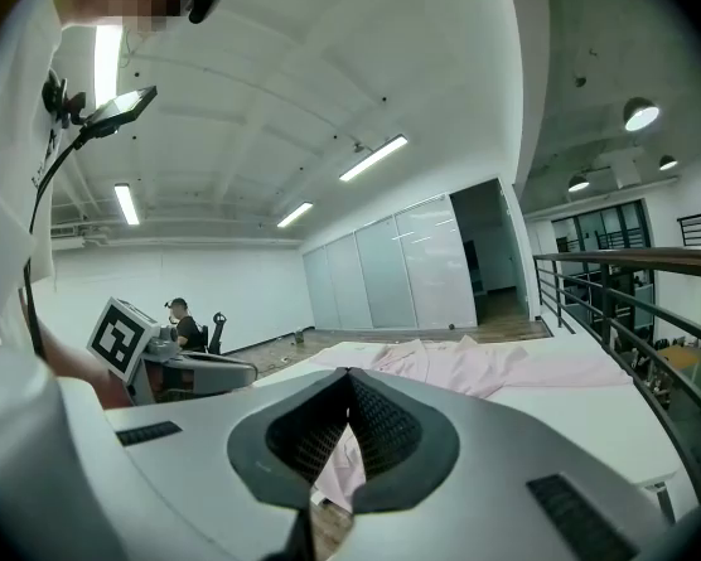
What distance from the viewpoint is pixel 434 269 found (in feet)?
10.869

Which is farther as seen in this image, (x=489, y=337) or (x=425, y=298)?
(x=425, y=298)

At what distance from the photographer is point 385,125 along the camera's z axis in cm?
272.8

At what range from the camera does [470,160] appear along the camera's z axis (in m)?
2.578

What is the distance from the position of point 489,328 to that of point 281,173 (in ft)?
16.129

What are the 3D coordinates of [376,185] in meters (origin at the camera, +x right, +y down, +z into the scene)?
(0.557, -2.028, 3.843)

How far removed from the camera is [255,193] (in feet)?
13.550

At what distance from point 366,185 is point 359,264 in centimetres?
177.7

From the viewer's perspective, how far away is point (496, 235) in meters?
4.648

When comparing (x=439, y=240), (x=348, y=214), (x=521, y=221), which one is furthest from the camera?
(x=348, y=214)

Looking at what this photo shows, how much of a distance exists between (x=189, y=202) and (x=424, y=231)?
5169 millimetres

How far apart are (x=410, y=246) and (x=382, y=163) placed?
1846mm

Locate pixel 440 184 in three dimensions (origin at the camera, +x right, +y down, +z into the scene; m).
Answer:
(1.602, -1.701, 3.017)

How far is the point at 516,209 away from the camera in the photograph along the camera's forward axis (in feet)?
7.461

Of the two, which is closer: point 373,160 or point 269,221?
point 373,160

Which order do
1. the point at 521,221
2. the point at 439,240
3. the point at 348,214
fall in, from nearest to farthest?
the point at 521,221, the point at 439,240, the point at 348,214

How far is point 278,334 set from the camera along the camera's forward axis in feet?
16.449

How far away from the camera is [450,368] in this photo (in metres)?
0.557

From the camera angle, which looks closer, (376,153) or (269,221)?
(376,153)

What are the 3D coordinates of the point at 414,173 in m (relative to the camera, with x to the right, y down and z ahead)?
(1.214, -2.040, 3.273)

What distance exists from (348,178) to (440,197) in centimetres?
164.6

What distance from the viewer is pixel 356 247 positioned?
442.8 cm

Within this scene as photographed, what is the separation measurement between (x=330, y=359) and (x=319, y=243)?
466.7cm
